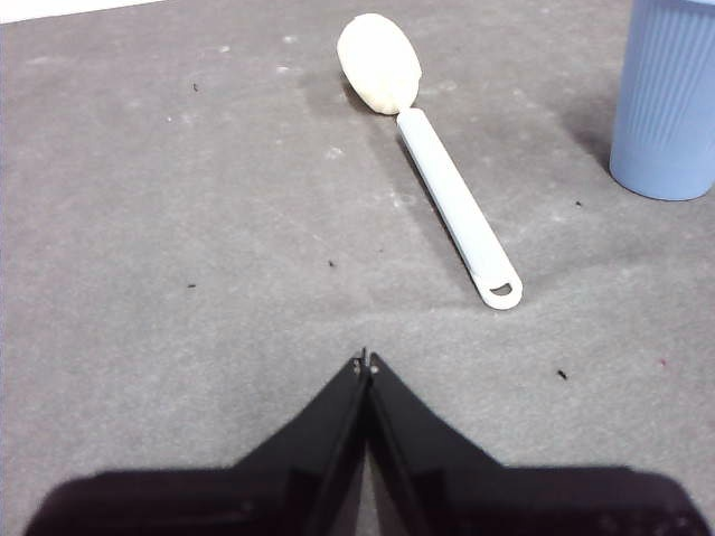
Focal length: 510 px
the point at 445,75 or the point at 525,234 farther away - the point at 445,75
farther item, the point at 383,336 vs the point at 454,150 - the point at 454,150
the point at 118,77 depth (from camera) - 18.0in
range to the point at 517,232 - 10.8in
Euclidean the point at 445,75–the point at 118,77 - 11.3in
